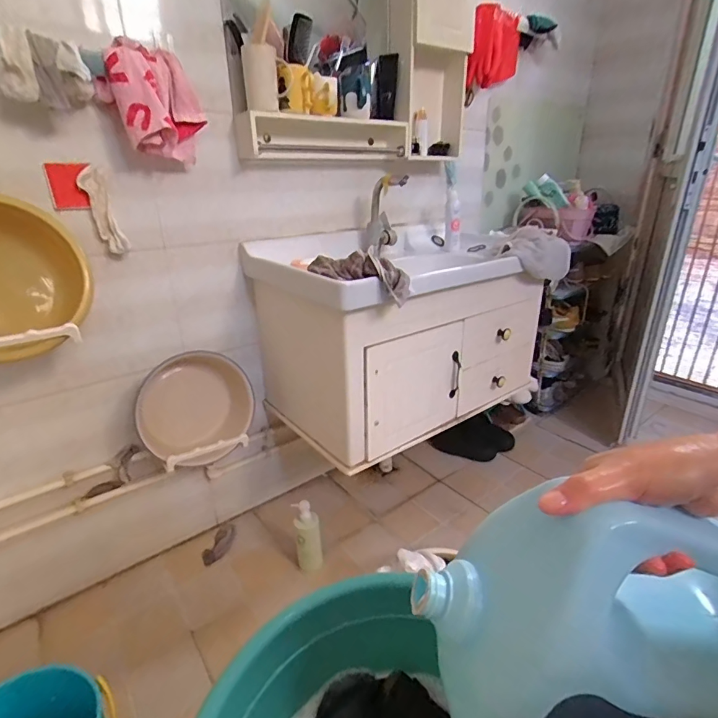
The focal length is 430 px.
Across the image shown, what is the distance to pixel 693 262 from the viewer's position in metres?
2.020

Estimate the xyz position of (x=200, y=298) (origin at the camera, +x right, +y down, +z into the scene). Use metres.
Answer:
(-0.412, -0.157, 1.117)

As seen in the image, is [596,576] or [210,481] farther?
[210,481]

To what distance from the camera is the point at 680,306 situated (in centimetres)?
224.5

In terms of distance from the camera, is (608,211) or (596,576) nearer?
(596,576)

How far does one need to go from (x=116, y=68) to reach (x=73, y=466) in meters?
0.902

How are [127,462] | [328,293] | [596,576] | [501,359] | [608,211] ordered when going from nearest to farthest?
1. [596,576]
2. [328,293]
3. [127,462]
4. [501,359]
5. [608,211]

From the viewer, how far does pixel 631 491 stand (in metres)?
0.267

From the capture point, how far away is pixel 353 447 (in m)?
1.029

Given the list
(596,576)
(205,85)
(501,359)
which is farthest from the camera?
(501,359)

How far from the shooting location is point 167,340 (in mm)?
1099

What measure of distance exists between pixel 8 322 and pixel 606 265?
84.21 inches

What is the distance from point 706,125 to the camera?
1.253 metres

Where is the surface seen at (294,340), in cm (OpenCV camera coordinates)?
(-16.5, -4.7, 110.7)

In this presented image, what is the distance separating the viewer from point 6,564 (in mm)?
1075

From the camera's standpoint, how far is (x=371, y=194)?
1.346m

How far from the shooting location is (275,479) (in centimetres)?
143.1

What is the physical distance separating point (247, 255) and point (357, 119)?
0.495 meters

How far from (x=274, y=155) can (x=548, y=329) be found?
1.379 meters

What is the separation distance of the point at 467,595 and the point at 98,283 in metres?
1.018

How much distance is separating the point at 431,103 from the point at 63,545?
1.660 m

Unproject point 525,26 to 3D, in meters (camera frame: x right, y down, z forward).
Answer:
(0.564, -1.129, 1.455)

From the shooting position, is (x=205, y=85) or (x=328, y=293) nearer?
(x=328, y=293)
